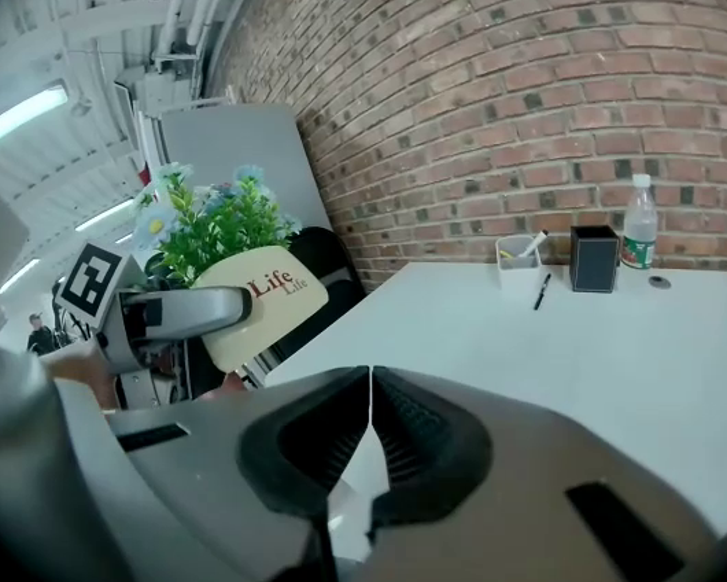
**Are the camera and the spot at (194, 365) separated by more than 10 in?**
No.

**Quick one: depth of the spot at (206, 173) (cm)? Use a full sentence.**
The camera is separated from the spot at (206, 173) by 48.4 cm.

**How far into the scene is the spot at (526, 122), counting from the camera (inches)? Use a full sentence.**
The range from the camera to the spot at (526, 122) is 11.7 in.

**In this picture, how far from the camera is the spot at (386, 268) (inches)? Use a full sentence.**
From where the picture was taken, the spot at (386, 268) is about 34.0 in away.

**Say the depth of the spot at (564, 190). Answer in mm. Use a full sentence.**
From where the picture was taken, the spot at (564, 190) is about 320 mm away.

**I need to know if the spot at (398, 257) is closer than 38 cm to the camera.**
No.

